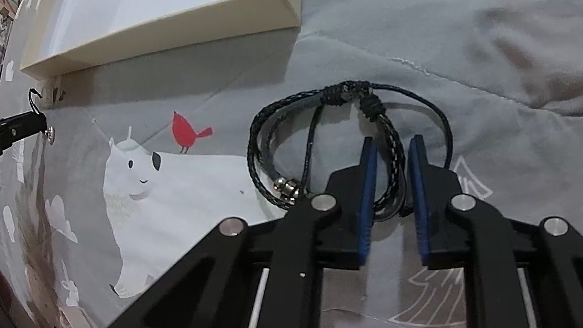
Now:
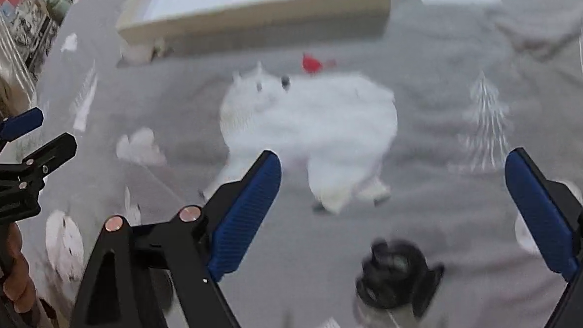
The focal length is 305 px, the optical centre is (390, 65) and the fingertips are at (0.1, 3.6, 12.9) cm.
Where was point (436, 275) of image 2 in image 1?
out of view
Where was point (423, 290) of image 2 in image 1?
out of view
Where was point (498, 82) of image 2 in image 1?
[492, 171]
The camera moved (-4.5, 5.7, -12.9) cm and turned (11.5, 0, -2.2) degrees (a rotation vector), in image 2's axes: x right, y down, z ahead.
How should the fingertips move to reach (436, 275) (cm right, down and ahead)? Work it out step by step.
Same point in image 1: out of view, so can't triangulate
Depth: about 13.7 cm
Right of the camera: about 2.5 cm
Down from the camera: about 11.6 cm
Offset = (right, down, depth) - fingertips = (2.5, 11.6, 13.7) - (0.1, 3.6, 12.9) = (2.4, 8.0, 0.8) cm
Between the fingers? no
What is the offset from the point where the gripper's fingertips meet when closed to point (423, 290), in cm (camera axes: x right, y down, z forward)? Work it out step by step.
Same point in image 1: out of view, so can't triangulate
Depth: about 13.5 cm
Right of the camera: about 1.8 cm
Down from the camera: about 12.5 cm
Offset = (right, down, depth) - fingertips = (1.8, 12.5, 13.5) - (0.1, 3.6, 12.9) = (1.7, 8.9, 0.6) cm
Between the fingers? no
